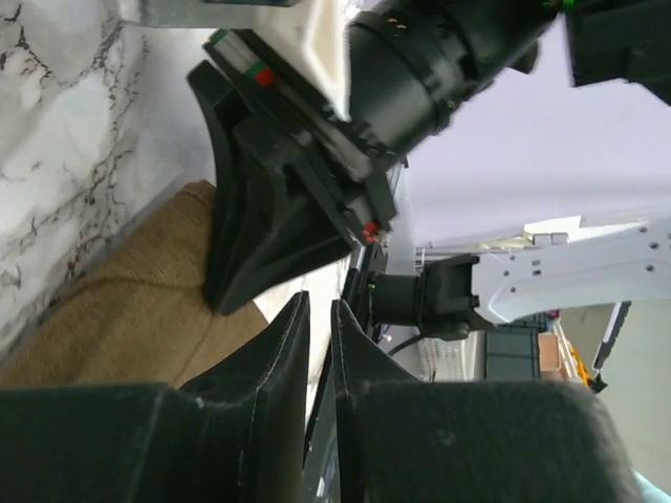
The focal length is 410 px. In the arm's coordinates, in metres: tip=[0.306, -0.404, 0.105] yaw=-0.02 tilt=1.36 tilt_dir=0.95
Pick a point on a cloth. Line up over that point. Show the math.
Cloth: pixel (133, 322)
Going straight down, the gripper lands at: (160, 304)
Gap right in the picture: about -0.014 m
Gap up in the picture: about -0.006 m
Picture right, in the arm's axes = (cos(yaw), sin(yaw)) = (cos(-0.02), sin(-0.02)) = (1.000, -0.020)
Picture up, in the arm's axes = (-sin(yaw), cos(yaw)) = (0.020, 1.000)
Move = gap right * picture right + gap up * picture up = -0.014 * (1.000, -0.020) + (-0.006) * (0.020, 1.000) = (-0.014, -0.006) m
Target = tip + move = (0.306, -0.404) + (-0.014, -0.006) = (0.292, -0.410) m
Length of the move = sqrt((-0.014)^2 + (-0.006)^2) = 0.015 m
Lined up already (within 0.02 m)? 0.015 < 0.02, so yes
